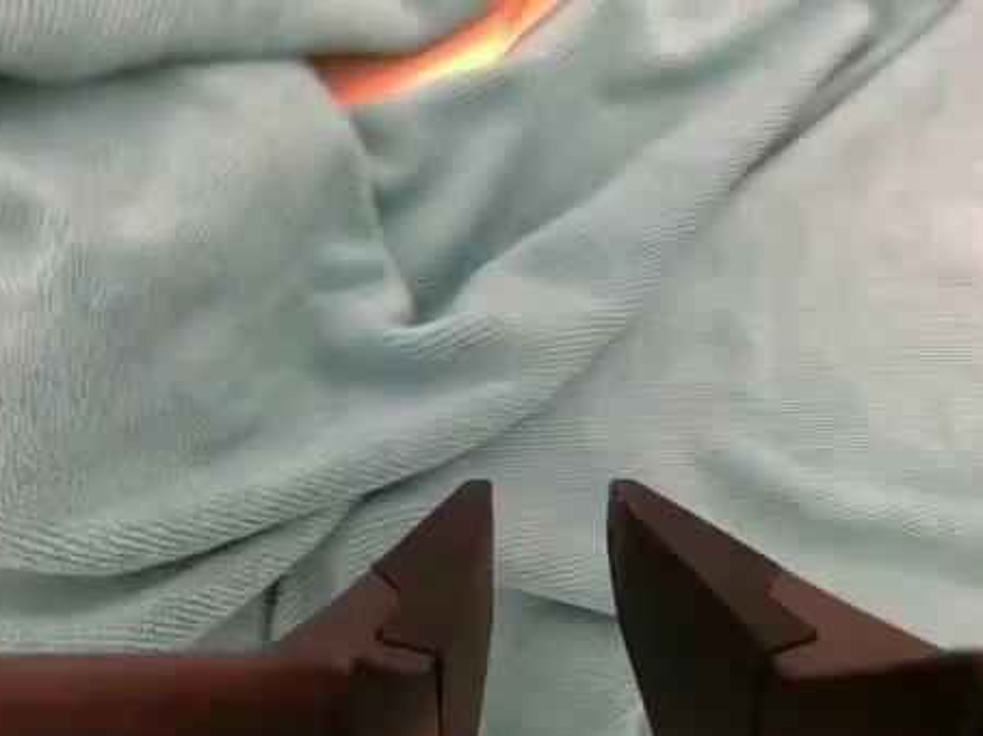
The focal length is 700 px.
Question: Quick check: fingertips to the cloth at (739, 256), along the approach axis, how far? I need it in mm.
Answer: 116mm

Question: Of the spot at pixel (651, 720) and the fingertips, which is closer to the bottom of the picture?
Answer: the spot at pixel (651, 720)

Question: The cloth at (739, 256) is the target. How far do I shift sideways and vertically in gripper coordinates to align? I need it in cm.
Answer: right by 6.4cm; up by 2.3cm

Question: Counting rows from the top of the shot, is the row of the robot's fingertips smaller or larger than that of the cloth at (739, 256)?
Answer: larger

